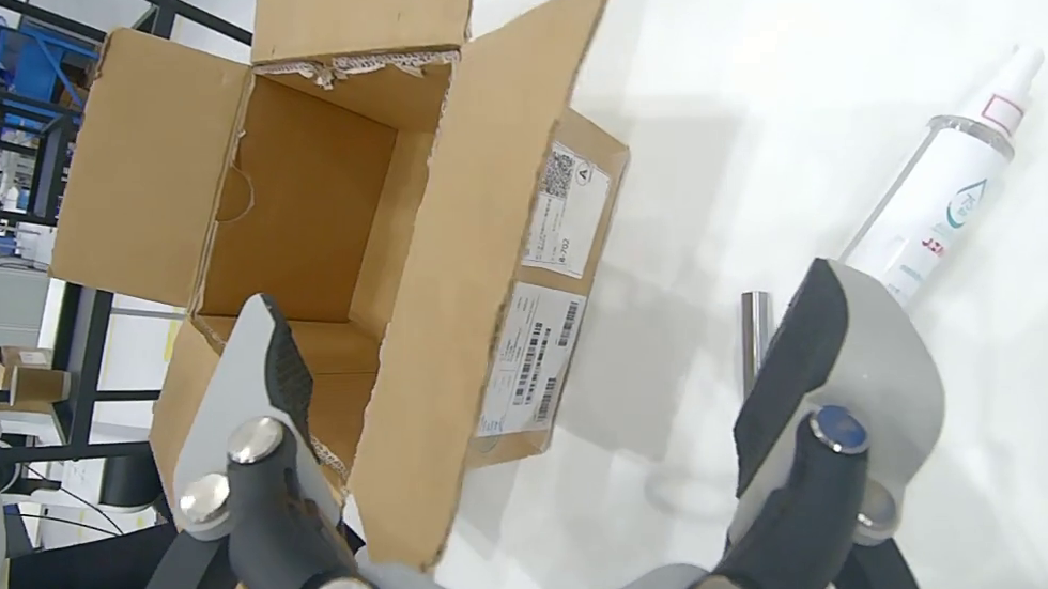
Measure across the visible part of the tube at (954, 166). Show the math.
True size: about 3.3 cm
Edge pixels: (921, 144), (986, 189)
Size in pixels = sqrt((986 - 921)^2 + (189 - 144)^2) = 79 px
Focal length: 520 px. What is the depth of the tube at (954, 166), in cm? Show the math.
Depth = focal length * true size / size in pixels = 520 * 3.3 / 79 = 21.7 cm
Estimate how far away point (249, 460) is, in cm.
7.7
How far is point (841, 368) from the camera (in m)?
0.080
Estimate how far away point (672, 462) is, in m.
0.323
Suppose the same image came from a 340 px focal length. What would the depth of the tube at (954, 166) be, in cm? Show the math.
Depth = focal length * true size / size in pixels = 340 * 3.3 / 79 = 14.2 cm
